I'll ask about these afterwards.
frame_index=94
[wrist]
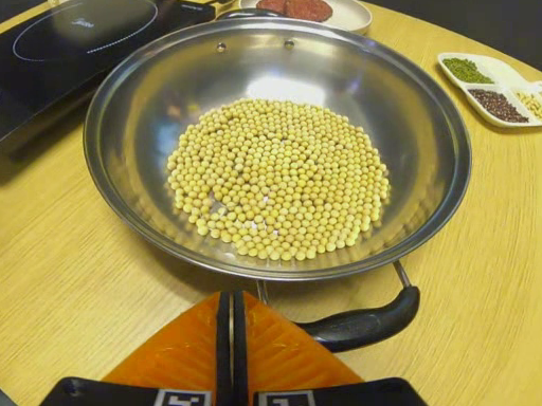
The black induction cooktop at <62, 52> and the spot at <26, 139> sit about 133 millimeters from each other.
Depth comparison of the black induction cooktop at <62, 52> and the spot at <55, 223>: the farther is the black induction cooktop at <62, 52>.
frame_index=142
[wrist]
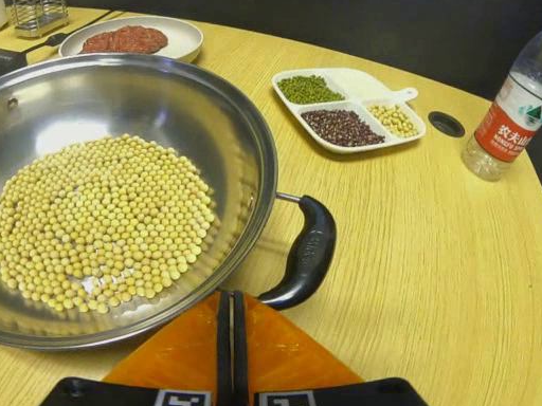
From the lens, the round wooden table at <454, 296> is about 241 millimeters away.
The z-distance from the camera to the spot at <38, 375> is 154 millimeters.
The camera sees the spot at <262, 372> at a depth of 95 millimeters.
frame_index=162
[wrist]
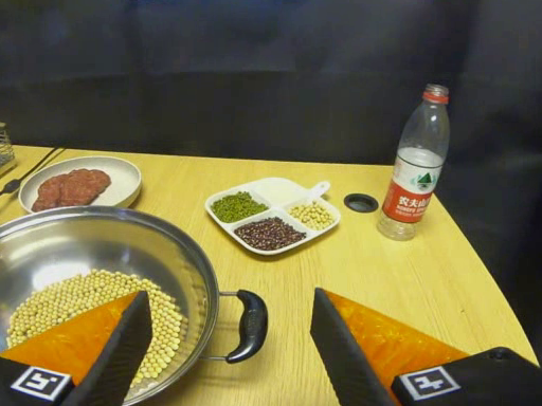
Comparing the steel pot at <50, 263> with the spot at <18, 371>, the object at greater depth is the steel pot at <50, 263>.
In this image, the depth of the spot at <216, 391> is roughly 255 millimeters.
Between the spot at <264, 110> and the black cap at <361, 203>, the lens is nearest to the black cap at <361, 203>.
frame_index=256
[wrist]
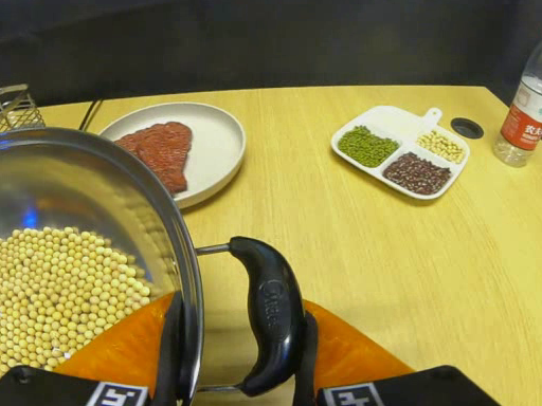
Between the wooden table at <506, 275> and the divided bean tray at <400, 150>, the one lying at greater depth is the divided bean tray.
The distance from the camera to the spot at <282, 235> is 347 millimeters.
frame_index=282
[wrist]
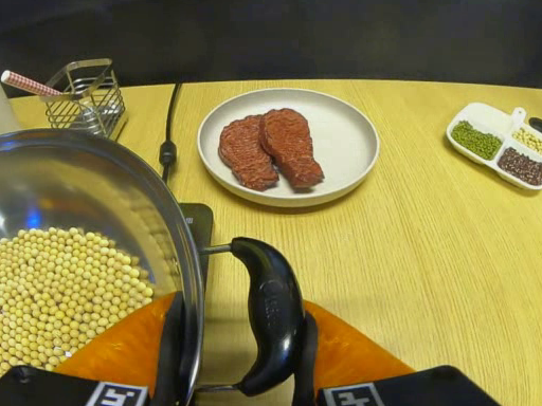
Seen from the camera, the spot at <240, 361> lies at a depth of 233 millimeters.
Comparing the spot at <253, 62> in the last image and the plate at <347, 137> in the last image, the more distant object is the spot at <253, 62> in the last image.
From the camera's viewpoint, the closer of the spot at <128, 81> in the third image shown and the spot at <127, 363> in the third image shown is the spot at <127, 363> in the third image shown.
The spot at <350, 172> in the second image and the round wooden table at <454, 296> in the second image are 165 millimeters apart.
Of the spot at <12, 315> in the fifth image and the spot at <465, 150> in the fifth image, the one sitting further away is the spot at <465, 150> in the fifth image.
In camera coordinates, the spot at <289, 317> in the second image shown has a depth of 218 millimeters.
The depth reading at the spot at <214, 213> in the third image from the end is 484 millimeters.
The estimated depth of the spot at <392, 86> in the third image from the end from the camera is 608 millimeters.
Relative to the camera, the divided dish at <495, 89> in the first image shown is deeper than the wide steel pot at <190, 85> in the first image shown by 87 millimeters.
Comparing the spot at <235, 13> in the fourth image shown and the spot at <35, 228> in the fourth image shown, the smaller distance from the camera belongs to the spot at <35, 228> in the fourth image shown.
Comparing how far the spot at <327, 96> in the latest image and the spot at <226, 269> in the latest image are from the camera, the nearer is the spot at <226, 269> in the latest image.
